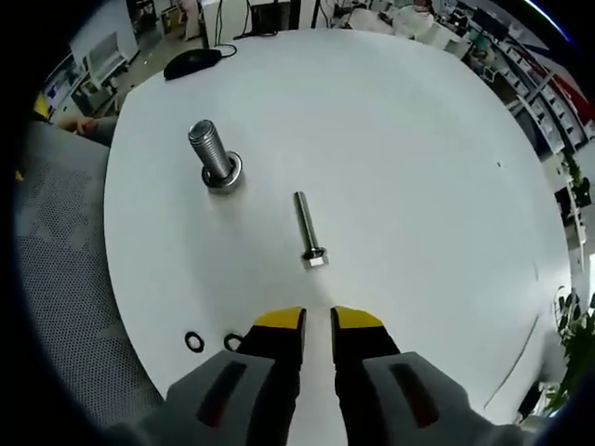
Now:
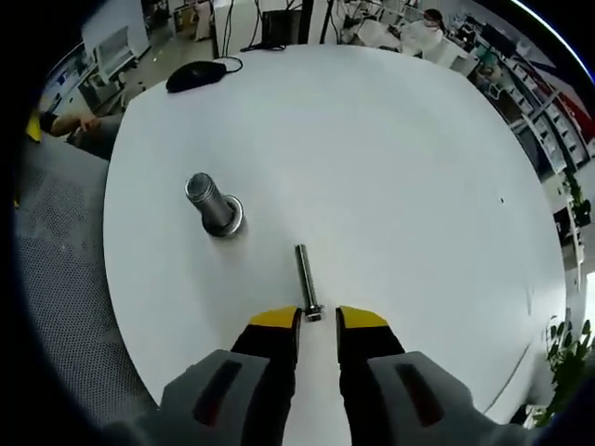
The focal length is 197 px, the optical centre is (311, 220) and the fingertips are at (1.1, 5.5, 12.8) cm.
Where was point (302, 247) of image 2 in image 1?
[301, 194]
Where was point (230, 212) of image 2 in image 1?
[230, 165]
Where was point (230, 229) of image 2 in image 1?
[229, 181]
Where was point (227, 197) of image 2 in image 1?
[229, 153]
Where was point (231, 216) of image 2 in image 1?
[230, 168]
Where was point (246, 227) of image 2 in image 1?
[245, 181]
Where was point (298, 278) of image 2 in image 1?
[298, 226]
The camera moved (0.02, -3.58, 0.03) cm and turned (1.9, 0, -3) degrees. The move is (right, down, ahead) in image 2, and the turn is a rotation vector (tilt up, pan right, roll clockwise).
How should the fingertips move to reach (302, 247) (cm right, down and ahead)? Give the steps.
Match in image 1: (301, 194)
Lens distortion: small
Without the rotation = (301, 194) rotated by (-1.9, 0, 3) degrees = (302, 200)
Disparity in y = 200 - 247 = -47 px
Pixels from centre = 200 - 220 = -20 px
Depth = (focal length × move down - pixels from centre × move ahead) / disparity = (197 × (-3.58) - (-20) × 0.03) / (-47) = (-705.26 - (-0.6)) / (-47) = -704.66 / (-47) = 15.0 cm
Right of the camera = (x - centre x) × depth / focal length = (302 - 311) × 15.0 / 197 = -0.7 cm
Down from the camera = (y - centre y) × depth / focal length = (247 - 220) × 15.0 / 197 = 2.1 cm
Offset = (right, down, depth) - fingertips = (-0.7, 2.1, 15.0) - (1.1, 5.5, 12.8) = (-1.8, -3.4, 2.2) cm
Would the fingertips close on that exact spot? no
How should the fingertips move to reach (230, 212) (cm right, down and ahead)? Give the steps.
Match in image 1: (230, 165)
Lens distortion: too large to triangulate
Depth ≈ 14.0 cm
Right of the camera ≈ -6.1 cm
Down from the camera ≈ -0.7 cm
Offset = (right, down, depth) - fingertips = (-6.1, -0.7, 14.0) - (1.1, 5.5, 12.8) = (-7.2, -6.2, 1.2) cm
Would the fingertips close on that exact spot? no
